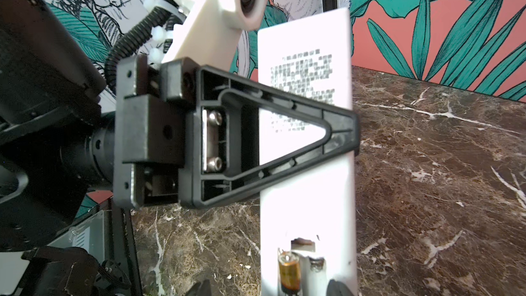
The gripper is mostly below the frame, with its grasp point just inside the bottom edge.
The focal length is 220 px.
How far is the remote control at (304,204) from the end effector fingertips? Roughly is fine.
4cm.
